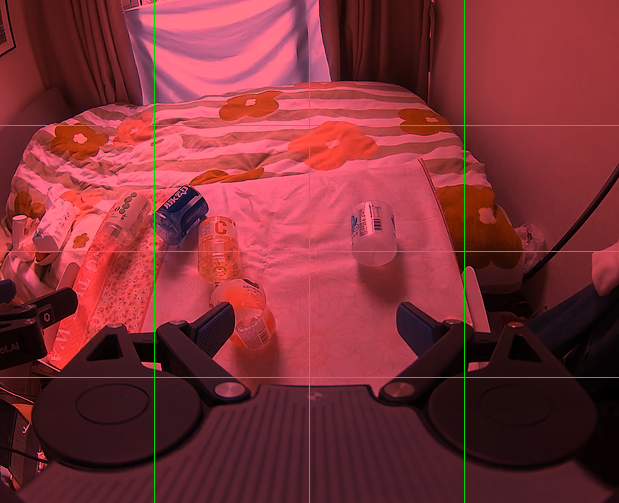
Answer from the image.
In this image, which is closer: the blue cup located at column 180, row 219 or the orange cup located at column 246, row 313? orange cup
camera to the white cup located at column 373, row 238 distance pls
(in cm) 35.3
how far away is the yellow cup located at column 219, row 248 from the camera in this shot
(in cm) 35.7
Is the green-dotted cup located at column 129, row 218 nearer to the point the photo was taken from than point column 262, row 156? yes
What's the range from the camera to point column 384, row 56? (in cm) 123.4
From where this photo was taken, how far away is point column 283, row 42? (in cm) 130.4
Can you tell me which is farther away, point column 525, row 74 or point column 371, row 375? point column 525, row 74
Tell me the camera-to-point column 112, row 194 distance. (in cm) 85.6
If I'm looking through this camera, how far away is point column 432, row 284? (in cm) 36.0
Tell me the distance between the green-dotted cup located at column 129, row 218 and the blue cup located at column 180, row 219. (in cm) 11.0
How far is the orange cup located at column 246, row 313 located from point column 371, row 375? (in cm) 15.5
